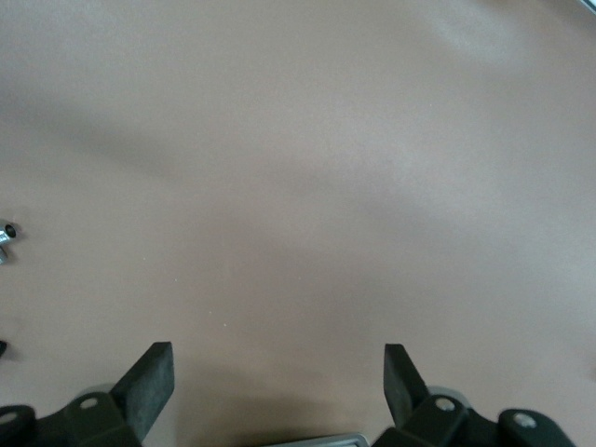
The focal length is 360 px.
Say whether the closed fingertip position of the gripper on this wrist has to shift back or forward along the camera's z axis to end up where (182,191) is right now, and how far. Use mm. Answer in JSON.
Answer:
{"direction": "forward", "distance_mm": 221}

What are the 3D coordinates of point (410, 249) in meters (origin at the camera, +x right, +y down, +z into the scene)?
(0.141, 0.028, 0.464)

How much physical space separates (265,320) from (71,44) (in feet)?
1.163

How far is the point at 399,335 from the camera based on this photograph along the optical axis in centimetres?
51.0

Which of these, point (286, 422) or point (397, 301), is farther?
point (286, 422)

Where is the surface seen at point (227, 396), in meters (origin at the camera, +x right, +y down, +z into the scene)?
(-0.099, 0.229, 0.487)

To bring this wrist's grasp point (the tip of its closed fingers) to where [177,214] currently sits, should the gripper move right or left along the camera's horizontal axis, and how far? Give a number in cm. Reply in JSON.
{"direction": "left", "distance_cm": 12.4}

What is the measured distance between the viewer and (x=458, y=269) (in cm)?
49.2

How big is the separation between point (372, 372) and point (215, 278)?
0.272 m

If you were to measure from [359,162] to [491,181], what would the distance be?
179 millimetres

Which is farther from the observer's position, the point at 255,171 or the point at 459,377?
the point at 459,377

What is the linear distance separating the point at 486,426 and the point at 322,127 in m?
0.334

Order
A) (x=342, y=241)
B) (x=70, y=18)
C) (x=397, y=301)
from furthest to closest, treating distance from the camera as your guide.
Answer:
(x=397, y=301), (x=342, y=241), (x=70, y=18)

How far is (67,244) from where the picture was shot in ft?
1.245

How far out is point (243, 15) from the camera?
0.341 meters

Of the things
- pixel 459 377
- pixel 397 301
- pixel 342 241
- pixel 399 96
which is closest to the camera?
pixel 399 96

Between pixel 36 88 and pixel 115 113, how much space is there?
67 mm

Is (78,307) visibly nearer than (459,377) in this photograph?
Yes

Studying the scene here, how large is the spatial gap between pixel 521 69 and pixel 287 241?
1.105 feet

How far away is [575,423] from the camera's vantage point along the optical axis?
66.1 cm

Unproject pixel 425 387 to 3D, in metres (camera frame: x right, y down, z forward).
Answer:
(0.041, 0.053, 0.118)

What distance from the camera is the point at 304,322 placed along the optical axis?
18.55 inches

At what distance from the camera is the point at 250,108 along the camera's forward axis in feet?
1.215

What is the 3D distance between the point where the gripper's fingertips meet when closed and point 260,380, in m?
0.359

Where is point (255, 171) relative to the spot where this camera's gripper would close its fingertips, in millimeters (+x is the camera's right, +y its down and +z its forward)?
(-39, -123, 229)

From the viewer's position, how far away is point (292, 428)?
532 millimetres

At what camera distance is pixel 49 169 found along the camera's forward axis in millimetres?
352
